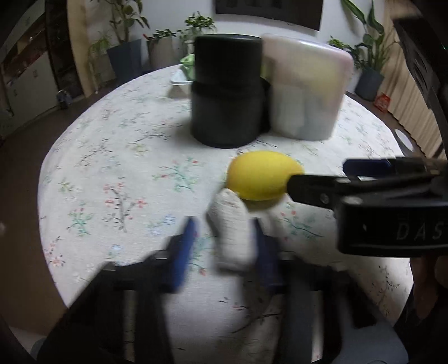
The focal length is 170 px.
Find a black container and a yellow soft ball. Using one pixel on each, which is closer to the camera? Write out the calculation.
Black container: pixel (125, 57), depth ≈ 124.0 cm
Yellow soft ball: pixel (257, 176), depth ≈ 11.5 cm
Depths: 11.5 < 124.0
Closer to the camera: yellow soft ball
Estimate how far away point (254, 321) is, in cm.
8.1
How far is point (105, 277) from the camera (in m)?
0.05
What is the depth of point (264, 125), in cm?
19.5
